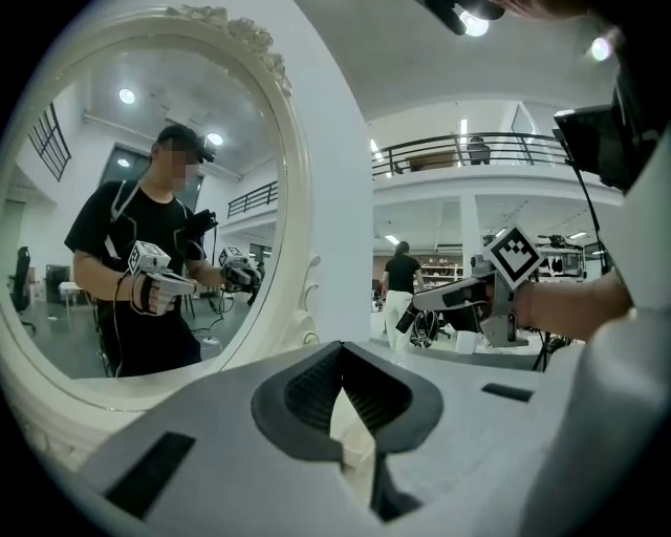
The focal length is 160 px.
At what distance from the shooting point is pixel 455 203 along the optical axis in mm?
2238

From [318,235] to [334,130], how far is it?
1.251 ft

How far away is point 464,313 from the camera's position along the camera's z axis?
0.204 metres

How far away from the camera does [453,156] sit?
2.097m

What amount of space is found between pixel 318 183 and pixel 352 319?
1.588 feet

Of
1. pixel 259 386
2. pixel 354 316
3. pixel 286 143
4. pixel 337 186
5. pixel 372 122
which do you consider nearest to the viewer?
pixel 259 386

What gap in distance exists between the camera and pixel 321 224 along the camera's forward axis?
373 mm

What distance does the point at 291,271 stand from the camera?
0.941 feet

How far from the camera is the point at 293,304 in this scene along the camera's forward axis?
0.922 feet

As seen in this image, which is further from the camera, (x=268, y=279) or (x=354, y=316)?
(x=354, y=316)

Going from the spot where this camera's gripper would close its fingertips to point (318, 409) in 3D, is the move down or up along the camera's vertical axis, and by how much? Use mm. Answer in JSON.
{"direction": "down", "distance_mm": 30}

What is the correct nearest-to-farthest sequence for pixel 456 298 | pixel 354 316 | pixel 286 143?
pixel 456 298
pixel 286 143
pixel 354 316

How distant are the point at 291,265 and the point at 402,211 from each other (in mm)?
3195

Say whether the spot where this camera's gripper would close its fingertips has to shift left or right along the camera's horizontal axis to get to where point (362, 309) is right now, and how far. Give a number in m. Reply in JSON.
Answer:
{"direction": "right", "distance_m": 0.101}

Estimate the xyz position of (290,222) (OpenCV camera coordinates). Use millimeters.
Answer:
(-92, -85, 297)

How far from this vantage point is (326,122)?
0.376 metres

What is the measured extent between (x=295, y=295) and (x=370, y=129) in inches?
199.50

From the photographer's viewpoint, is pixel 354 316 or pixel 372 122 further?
pixel 372 122

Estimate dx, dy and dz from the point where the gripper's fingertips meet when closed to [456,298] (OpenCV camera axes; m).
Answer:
(0.158, -0.008, 0.079)

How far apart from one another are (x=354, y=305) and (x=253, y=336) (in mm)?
431

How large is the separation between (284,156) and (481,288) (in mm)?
414

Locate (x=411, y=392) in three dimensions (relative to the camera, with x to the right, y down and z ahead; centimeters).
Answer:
(2.9, 5.1, 4.9)

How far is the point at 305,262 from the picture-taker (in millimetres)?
309

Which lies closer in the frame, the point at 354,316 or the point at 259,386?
the point at 259,386

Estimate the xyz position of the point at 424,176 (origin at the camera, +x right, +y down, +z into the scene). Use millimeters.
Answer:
(1420, -1473, 2213)

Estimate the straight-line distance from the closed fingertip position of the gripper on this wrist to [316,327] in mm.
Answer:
276

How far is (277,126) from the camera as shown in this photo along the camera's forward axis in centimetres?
25.3
